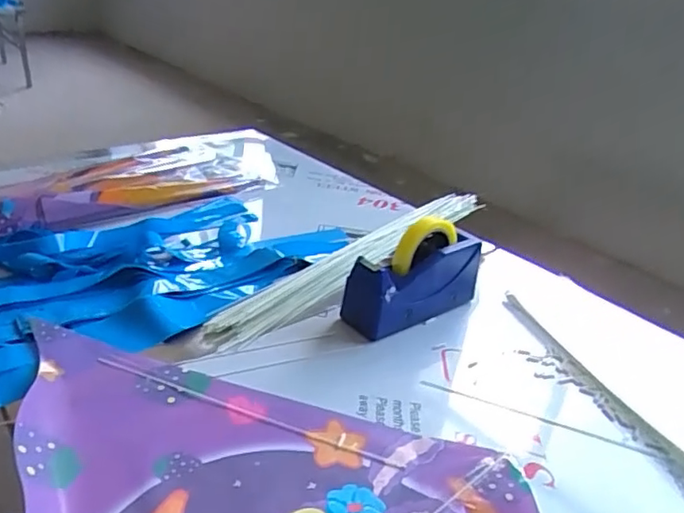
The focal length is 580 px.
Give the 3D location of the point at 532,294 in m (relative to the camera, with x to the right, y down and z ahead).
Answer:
(0.300, 0.060, 0.939)

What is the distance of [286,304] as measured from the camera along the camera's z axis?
0.791m

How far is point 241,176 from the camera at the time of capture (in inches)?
47.16

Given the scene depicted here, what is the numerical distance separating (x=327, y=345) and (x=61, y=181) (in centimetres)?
60.5

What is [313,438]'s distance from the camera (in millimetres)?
587

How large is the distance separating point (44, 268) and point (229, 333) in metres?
0.296

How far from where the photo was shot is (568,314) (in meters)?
0.899

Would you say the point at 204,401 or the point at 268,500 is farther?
the point at 204,401

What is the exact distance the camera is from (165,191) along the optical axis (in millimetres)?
1061

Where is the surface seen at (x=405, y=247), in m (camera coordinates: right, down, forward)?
(0.082, -0.012, 0.761)

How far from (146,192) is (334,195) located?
1.257 feet

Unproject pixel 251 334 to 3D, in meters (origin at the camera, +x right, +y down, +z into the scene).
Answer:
(-0.115, 0.099, 0.728)

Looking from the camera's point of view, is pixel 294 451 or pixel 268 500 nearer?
pixel 268 500

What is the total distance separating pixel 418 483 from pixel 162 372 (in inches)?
11.92

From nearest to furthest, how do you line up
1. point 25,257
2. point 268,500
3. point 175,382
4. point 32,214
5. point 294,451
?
point 268,500 → point 294,451 → point 175,382 → point 25,257 → point 32,214

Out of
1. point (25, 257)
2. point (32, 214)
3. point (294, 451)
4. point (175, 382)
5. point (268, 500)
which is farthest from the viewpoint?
point (32, 214)

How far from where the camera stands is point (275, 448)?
571mm

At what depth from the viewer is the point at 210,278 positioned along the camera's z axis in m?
0.862

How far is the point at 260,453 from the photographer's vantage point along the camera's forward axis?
562mm

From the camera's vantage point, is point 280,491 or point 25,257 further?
point 25,257

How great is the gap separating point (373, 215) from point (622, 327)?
1.598ft

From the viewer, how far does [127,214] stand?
98.7 cm

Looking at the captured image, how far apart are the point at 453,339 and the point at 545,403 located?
14.0 centimetres
